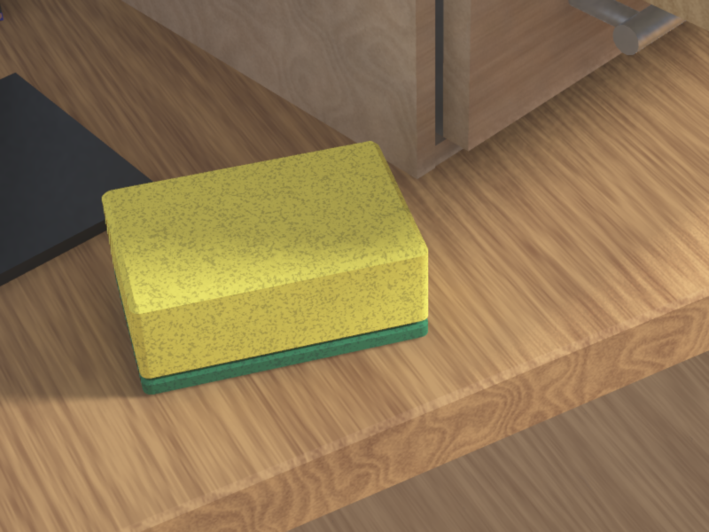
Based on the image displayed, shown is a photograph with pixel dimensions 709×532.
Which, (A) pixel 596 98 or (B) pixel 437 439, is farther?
(A) pixel 596 98

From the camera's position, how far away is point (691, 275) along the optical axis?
1.717 feet

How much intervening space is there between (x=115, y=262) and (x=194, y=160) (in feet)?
0.29

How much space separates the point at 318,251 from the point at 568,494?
42.26 inches

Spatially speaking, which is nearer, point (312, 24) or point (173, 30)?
point (312, 24)

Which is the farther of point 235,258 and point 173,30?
point 173,30

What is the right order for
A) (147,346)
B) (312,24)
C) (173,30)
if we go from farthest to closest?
(173,30) > (312,24) > (147,346)

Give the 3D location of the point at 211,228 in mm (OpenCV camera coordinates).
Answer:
(-43, -11, 492)

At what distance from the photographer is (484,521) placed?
1.49m

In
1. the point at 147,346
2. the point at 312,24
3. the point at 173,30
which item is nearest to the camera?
the point at 147,346

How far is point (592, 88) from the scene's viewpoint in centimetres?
60.2

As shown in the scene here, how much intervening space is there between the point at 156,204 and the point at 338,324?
6.8 centimetres

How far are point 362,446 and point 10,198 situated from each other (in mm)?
162

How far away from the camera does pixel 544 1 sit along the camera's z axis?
1.798ft

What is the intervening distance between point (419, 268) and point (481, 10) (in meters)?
0.10

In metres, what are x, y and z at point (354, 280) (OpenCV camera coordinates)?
(0.000, 0.004, 0.482)

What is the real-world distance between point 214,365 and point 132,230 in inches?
1.89

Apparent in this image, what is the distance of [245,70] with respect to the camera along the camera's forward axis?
0.61 m

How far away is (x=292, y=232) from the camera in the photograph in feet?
1.61

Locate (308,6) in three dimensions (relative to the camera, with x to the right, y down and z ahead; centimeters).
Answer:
(-1.6, -9.0, 56.3)

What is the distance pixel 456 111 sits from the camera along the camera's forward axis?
0.55m

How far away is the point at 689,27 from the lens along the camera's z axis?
63.0cm

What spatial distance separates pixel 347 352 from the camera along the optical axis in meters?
0.50
